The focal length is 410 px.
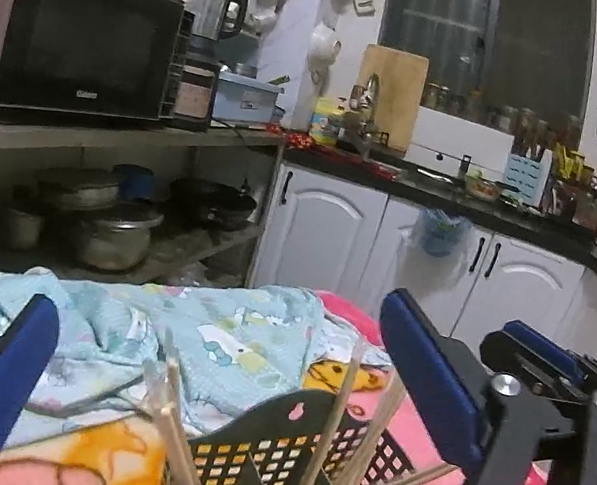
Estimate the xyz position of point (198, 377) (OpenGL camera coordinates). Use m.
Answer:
(-0.104, -0.150, -0.425)

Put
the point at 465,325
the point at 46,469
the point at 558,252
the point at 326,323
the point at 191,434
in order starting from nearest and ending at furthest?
the point at 46,469
the point at 191,434
the point at 326,323
the point at 558,252
the point at 465,325

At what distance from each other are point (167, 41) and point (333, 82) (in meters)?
1.35

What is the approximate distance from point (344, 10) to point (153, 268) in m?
1.60

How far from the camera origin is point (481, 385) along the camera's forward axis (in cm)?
8.4

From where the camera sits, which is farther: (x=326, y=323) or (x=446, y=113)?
(x=446, y=113)

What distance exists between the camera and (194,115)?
952mm

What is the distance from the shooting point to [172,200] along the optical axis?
1440 millimetres

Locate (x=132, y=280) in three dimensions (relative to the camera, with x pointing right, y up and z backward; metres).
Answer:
(-0.389, -0.095, -0.915)

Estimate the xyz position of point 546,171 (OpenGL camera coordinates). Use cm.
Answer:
(119.7, 28.2, -167.3)

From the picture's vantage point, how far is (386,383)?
1.863 ft

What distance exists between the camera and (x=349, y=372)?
27.6cm

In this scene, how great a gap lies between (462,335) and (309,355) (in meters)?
1.08

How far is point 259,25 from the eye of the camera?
4.444 feet

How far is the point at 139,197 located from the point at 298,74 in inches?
38.93

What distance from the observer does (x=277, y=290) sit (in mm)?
732

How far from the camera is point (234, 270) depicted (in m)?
1.64

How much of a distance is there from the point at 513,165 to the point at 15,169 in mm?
1947

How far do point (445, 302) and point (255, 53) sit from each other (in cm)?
115.5

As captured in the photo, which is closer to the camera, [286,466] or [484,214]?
[286,466]

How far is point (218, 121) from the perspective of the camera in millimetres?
1140

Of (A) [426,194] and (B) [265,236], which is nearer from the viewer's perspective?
(A) [426,194]

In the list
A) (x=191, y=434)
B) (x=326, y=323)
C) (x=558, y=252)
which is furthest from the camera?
(x=558, y=252)
